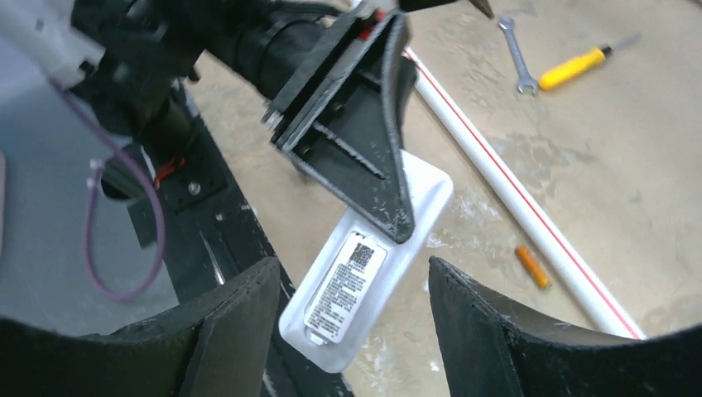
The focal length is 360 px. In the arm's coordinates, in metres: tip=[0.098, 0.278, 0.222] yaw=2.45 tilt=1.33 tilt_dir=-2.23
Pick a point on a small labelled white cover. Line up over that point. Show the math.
Small labelled white cover: at (362, 264)
Where the gripper would land: (366, 302)
Offset right in the picture ≈ -0.001 m
Offset up in the picture ≈ 0.019 m
Picture right, in the arm's axes = (cos(yaw), sin(yaw)) = (cos(2.45), sin(2.45)) = (-0.770, 0.638)
Picture up, in the arm's axes = (-sin(yaw), cos(yaw)) = (-0.638, -0.770)
Move = offset right × picture right + offset up × picture up = -0.001 × (-0.770, 0.638) + 0.019 × (-0.638, -0.770) = (-0.011, -0.015) m
Target = tip + move = (0.098, 0.278) + (-0.011, -0.015) = (0.087, 0.263) m
Length of the move = √((-0.011)² + (-0.015)²) = 0.019 m
Lined up before the move (within 0.02 m)? 0.019 < 0.02, so yes
